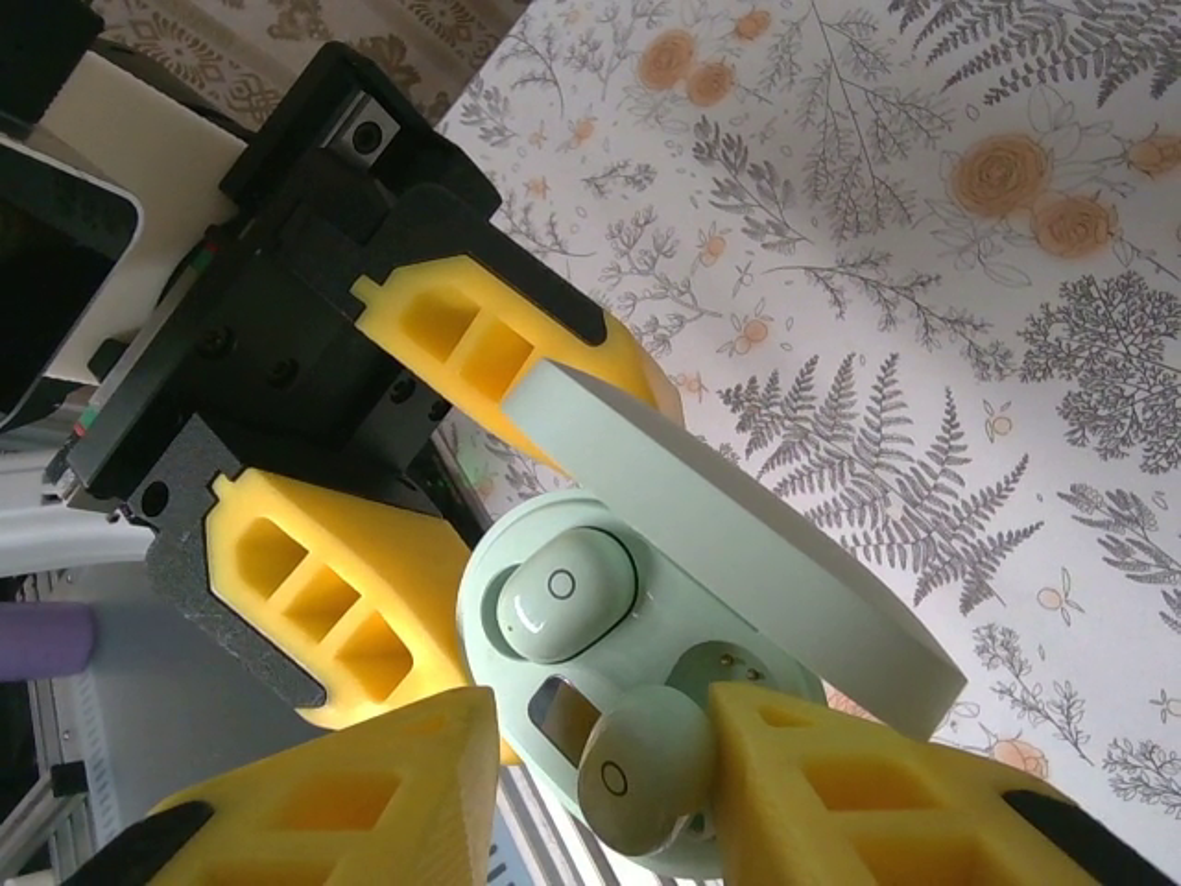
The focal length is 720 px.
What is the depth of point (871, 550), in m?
0.33
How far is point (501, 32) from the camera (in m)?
0.61
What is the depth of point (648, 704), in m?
0.09
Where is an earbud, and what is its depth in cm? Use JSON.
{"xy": [646, 770], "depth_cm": 8.1}
